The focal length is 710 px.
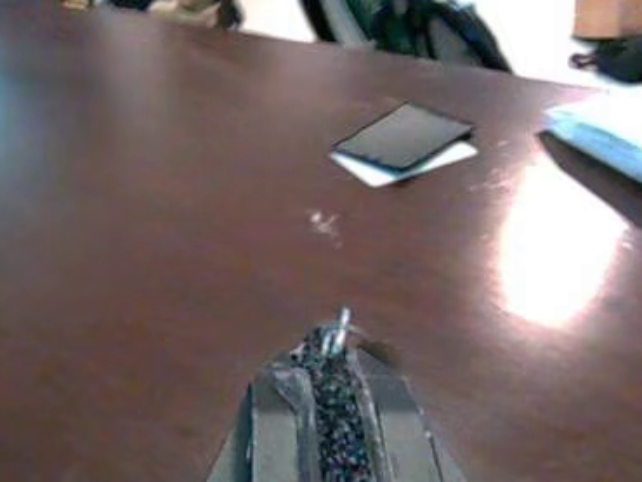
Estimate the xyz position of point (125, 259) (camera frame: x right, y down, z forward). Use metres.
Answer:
(-0.102, 0.009, 0.358)

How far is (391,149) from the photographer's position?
0.46 meters

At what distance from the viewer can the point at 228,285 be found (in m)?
0.34

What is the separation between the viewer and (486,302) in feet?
1.10

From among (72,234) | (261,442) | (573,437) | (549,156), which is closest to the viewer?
(261,442)

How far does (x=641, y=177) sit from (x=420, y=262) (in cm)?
15.6

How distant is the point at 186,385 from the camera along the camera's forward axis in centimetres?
28.1

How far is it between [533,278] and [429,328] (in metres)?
0.07

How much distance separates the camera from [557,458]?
0.851 feet

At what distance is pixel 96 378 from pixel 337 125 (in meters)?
0.27

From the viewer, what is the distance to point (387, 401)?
9.0 centimetres

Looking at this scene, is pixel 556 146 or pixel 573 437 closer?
pixel 573 437

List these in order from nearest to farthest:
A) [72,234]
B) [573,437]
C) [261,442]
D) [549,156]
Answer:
[261,442], [573,437], [72,234], [549,156]

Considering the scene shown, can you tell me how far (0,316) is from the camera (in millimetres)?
318

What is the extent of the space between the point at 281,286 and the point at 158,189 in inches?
4.86

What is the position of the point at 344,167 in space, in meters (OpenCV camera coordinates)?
(0.013, -0.046, 0.444)

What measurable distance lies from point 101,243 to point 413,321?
6.75 inches

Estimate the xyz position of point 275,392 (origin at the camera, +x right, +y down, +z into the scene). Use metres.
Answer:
(-0.006, 0.020, 0.091)

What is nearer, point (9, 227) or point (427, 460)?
point (427, 460)

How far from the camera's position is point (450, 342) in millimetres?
310

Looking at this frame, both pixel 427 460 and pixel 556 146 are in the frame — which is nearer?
pixel 427 460

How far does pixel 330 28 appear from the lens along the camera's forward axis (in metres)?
0.82

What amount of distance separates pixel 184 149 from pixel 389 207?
0.480ft
